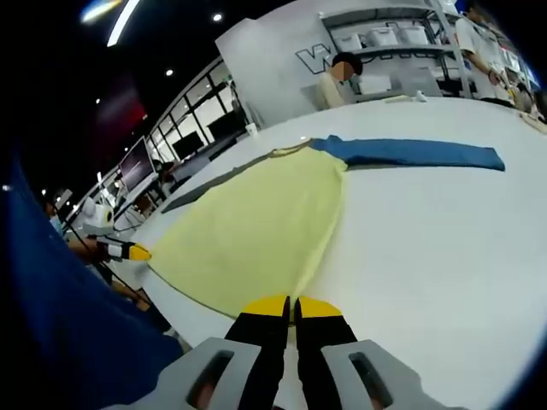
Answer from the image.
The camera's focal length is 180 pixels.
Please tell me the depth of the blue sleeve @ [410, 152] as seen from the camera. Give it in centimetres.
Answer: Around 23.9 centimetres
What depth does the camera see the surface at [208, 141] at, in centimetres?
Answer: Around 421.3 centimetres
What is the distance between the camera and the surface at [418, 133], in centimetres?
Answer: Around 29.3 centimetres
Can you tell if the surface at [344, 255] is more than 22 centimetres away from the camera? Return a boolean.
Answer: False
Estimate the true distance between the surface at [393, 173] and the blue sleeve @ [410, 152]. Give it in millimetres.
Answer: Around 76 millimetres
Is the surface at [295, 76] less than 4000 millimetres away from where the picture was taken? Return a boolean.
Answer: True
